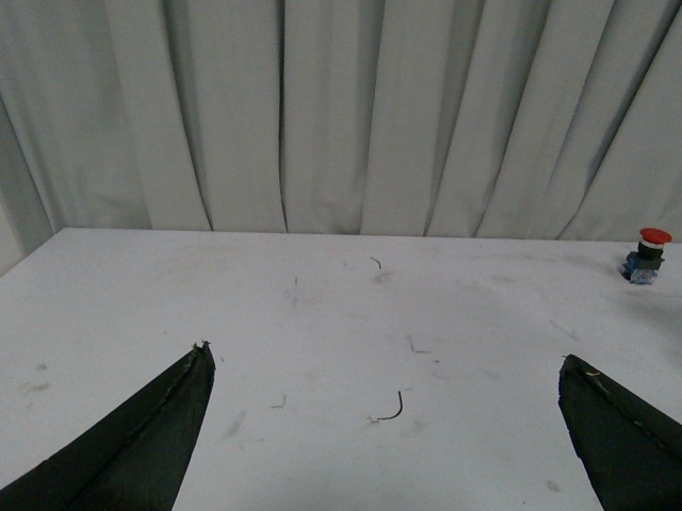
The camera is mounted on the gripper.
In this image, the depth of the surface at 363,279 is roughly 59.5 centimeters.
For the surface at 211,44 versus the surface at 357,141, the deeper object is the surface at 357,141.
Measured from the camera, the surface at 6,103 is 55.5 centimeters away.
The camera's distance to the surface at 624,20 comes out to 50.9 centimeters.
